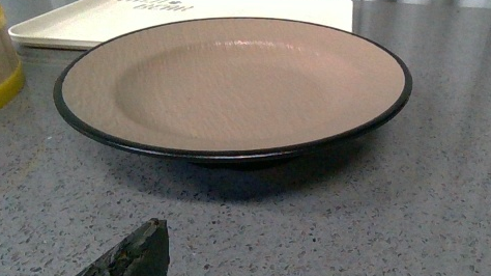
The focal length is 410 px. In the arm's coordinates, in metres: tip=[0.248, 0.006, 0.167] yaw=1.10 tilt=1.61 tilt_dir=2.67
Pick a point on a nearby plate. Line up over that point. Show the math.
Nearby plate: at (231, 83)
Spot straight below the gripper: below the image
Offset right in the image ≈ -0.057 m
Offset up in the image ≈ 0.218 m
Image right, in the arm's axes = (cos(yaw), sin(yaw)) = (cos(1.10), sin(1.10)) = (0.454, 0.891)
Image up, in the arm's axes = (-sin(yaw), cos(yaw)) = (-0.891, 0.454)
Move = offset right × image right + offset up × image up = -0.057 × (0.454, 0.891) + 0.218 × (-0.891, 0.454) = (-0.220, 0.048) m
Target = tip + move = (0.248, 0.006) + (-0.220, 0.048) = (0.028, 0.054) m
Distance to move = √((-0.220)² + 0.048²) = 0.225 m
Lined up to begin with (within 0.02 m)? 0.225 ≥ 0.02, so no
